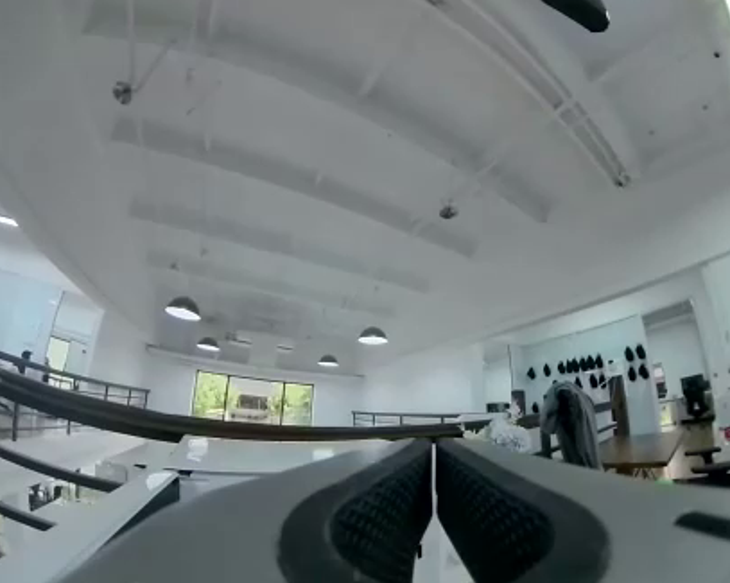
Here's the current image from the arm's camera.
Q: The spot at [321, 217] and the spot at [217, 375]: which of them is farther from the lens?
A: the spot at [217, 375]
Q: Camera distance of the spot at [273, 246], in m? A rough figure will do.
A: about 4.5 metres
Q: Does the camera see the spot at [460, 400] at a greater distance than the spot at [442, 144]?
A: yes
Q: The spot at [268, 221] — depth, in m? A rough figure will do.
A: about 4.1 metres
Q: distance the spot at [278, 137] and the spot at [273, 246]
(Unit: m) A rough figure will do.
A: about 2.0 metres
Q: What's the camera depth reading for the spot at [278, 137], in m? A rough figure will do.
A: about 2.9 metres
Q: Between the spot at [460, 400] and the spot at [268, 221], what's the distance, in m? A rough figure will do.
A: about 4.4 metres
